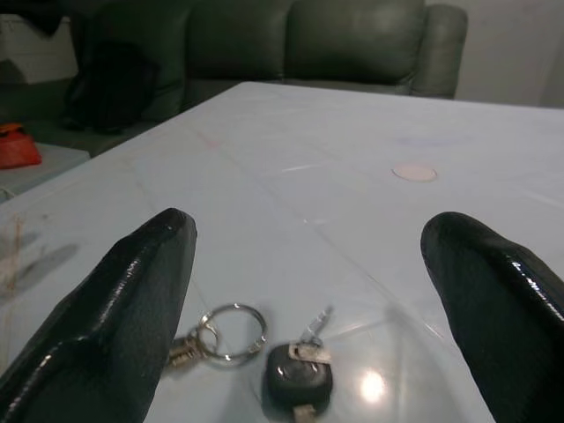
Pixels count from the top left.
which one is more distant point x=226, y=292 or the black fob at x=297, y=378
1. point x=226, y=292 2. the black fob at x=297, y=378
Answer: 1. point x=226, y=292
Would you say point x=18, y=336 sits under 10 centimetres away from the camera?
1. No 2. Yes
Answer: 1. No
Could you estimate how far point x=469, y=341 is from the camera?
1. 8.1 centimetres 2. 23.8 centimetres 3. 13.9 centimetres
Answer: 1. 8.1 centimetres
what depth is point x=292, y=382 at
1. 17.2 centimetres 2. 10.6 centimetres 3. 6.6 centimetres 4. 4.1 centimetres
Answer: 1. 17.2 centimetres
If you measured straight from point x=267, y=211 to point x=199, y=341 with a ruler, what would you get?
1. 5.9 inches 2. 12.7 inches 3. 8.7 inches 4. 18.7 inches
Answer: 1. 5.9 inches
